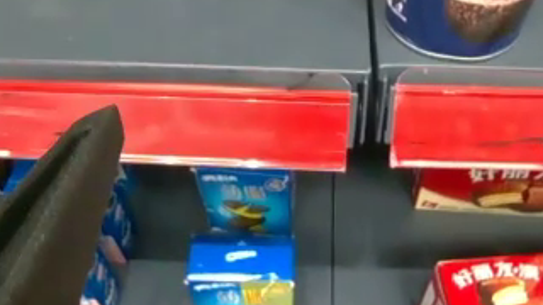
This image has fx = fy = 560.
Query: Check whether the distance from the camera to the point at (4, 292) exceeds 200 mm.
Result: Nope.
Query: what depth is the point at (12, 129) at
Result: Approximately 298 mm.
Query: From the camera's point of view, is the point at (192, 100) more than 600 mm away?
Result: Nope.
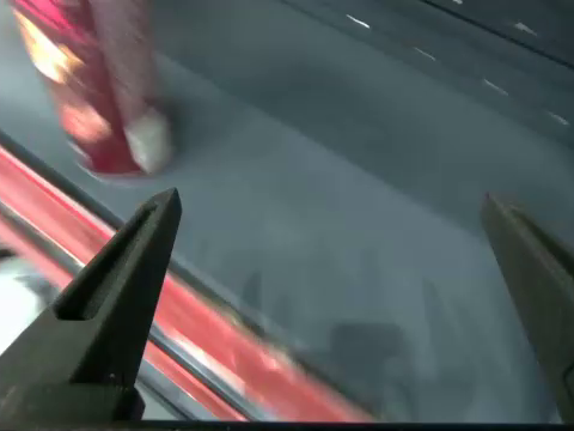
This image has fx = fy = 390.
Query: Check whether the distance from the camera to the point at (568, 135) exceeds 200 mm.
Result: Yep.
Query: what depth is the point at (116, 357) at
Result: Approximately 82 mm.
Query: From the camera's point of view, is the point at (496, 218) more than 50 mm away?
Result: Yep.
